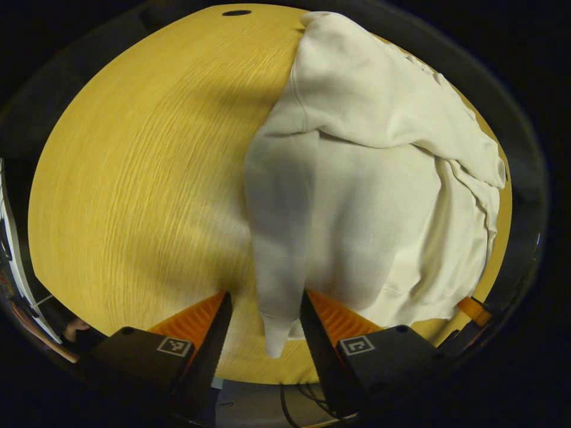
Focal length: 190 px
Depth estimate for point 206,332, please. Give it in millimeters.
76 millimeters
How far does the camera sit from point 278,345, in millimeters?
162 millimeters
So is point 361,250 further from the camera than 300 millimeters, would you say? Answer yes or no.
no
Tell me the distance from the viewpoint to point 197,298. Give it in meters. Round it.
0.16 meters
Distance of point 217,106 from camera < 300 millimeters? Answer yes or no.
yes
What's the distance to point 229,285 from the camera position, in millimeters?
159 millimeters
